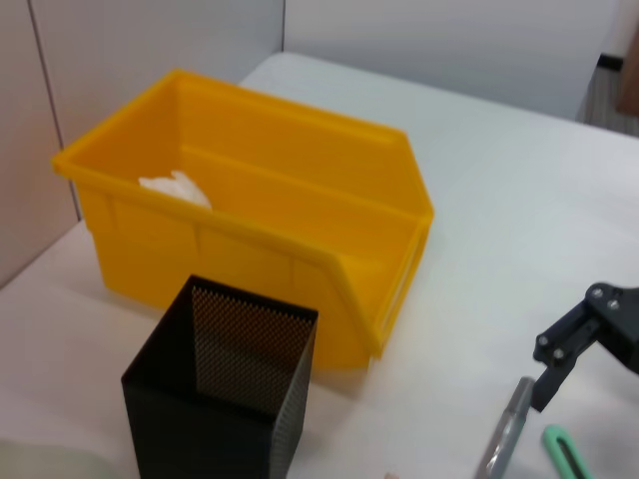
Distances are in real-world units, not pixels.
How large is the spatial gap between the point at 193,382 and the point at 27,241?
0.191 m

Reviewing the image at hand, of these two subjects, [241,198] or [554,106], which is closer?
[241,198]

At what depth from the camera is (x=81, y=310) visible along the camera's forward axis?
44.0cm

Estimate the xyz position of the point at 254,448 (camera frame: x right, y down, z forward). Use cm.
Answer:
(-2.6, 9.2, 27.1)

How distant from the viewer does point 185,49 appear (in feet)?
1.915

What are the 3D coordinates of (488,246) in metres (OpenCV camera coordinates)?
(0.151, 0.004, 0.524)

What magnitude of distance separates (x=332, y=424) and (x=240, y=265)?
0.117 meters

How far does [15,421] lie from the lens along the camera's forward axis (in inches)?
14.66

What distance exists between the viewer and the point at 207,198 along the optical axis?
1.682 ft

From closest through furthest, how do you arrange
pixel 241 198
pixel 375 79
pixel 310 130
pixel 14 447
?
pixel 14 447
pixel 310 130
pixel 241 198
pixel 375 79

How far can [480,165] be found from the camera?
0.617m

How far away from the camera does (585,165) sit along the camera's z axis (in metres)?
0.630

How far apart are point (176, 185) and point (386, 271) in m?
0.174

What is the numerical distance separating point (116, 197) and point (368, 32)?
0.509 meters

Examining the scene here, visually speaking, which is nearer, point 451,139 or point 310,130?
point 310,130

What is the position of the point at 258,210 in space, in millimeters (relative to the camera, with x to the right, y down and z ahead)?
(-45, -27, 502)

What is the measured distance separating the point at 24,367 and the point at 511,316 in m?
0.347

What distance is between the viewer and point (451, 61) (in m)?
0.790

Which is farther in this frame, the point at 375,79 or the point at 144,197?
the point at 375,79

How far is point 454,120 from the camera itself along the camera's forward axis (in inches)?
26.74

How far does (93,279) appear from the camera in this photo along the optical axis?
0.463 metres

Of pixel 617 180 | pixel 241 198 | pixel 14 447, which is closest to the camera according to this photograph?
pixel 14 447

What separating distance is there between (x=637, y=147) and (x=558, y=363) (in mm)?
436
